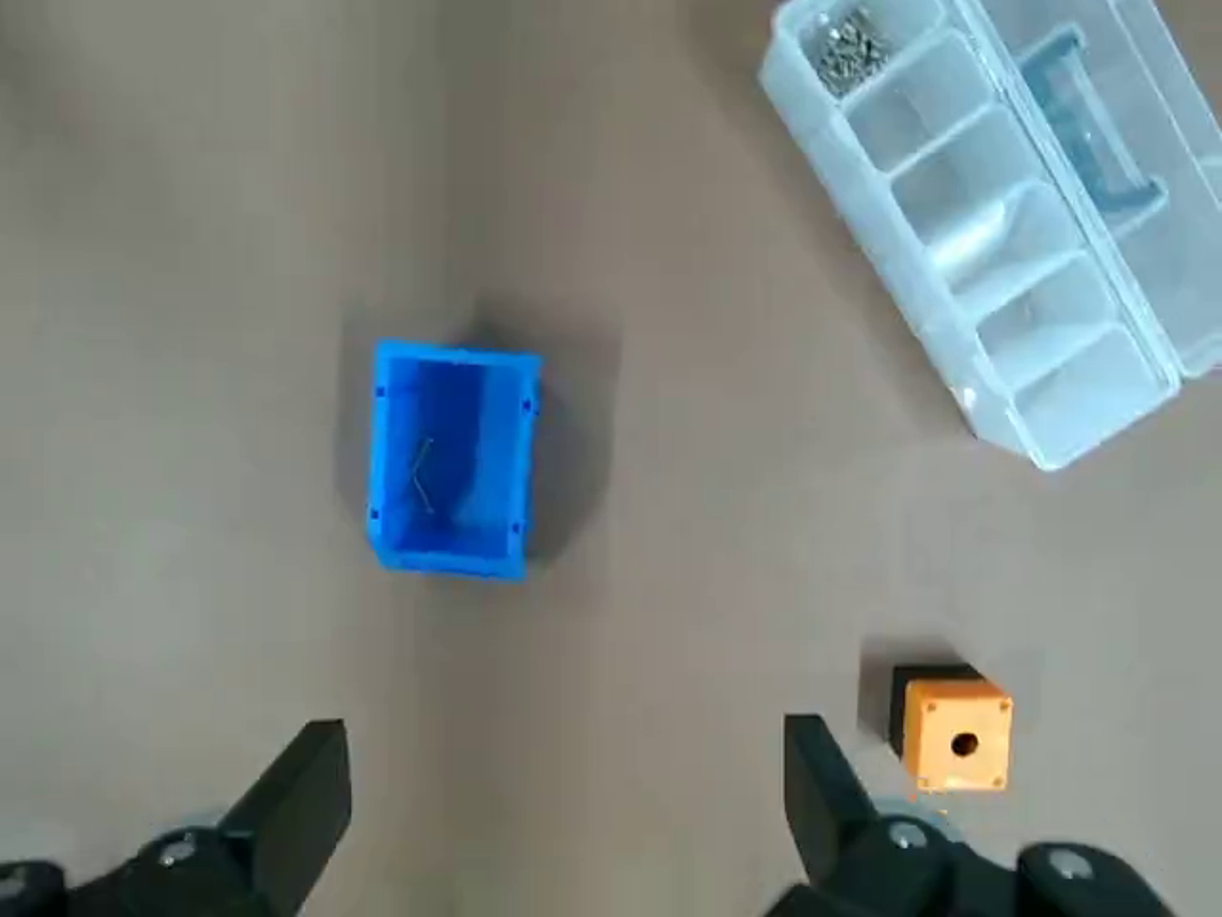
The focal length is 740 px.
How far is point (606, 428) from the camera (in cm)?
59.7
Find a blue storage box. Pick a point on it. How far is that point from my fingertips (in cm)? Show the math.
Where the fingertips would meet: at (573, 721), depth ≈ 15.6 cm
Blue storage box: at (455, 411), depth ≈ 59.6 cm
Forward = object depth − fingertip depth = 59.6 − 15.6 = 44.0 cm
Right of the fingertips ≈ -11.9 cm
Down from the fingertips ≈ -9.5 cm
Total distance = √(forward² + right² + down²) = √(44.0² + (-11.9)² + (-9.5)²) = 46.6 cm
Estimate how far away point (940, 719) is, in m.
0.569
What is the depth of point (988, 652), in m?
0.626
